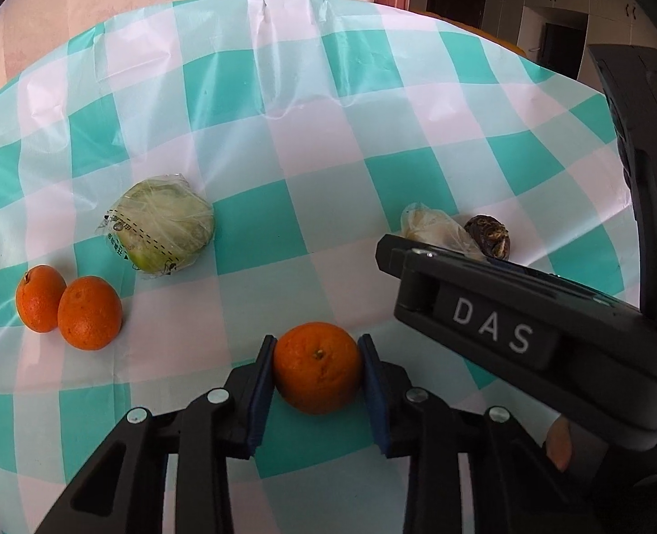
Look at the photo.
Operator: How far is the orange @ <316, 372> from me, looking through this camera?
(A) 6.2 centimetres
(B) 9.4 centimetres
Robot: B
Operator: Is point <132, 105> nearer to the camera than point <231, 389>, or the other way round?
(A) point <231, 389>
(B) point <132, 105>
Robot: A
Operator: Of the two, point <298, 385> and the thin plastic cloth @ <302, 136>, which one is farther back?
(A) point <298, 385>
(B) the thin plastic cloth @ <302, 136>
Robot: B
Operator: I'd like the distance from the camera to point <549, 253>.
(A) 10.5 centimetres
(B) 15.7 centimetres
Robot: B
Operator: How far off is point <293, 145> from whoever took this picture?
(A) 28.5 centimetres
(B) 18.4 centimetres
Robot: B
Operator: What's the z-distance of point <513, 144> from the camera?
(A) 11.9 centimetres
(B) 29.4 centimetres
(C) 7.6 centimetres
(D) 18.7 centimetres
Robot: D
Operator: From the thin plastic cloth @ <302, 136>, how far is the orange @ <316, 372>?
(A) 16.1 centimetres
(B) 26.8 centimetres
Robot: A
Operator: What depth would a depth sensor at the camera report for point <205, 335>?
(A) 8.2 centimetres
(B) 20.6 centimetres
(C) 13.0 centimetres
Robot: C
